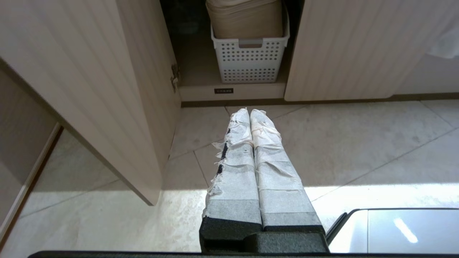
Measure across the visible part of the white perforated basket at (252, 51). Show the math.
Actual span ≈ 23.7 cm
Opposite edges: (217, 58), (286, 45)
Apparent span = √((286 - 217)² + (58 - 45)²) = 70 px
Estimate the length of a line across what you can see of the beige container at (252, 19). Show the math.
Actual span ≈ 23.3 cm
Opposite edges: (210, 19), (282, 19)
Apparent span = 282 - 210 = 72 px
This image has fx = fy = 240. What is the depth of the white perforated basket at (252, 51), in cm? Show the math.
Depth = focal length × actual span / apparent span = 240 × 23.7 / 70 = 81.3 cm
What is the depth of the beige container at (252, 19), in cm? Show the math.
Depth = focal length × actual span / apparent span = 240 × 23.3 / 72 = 77.7 cm
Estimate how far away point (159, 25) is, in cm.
67.5
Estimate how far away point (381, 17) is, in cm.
61.4
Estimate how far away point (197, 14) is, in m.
1.129
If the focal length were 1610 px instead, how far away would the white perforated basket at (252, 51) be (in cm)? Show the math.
Depth = focal length × actual span / apparent span = 1610 × 23.7 / 70 = 545.1 cm
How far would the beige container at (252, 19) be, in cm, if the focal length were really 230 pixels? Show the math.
Depth = focal length × actual span / apparent span = 230 × 23.3 / 72 = 74.4 cm
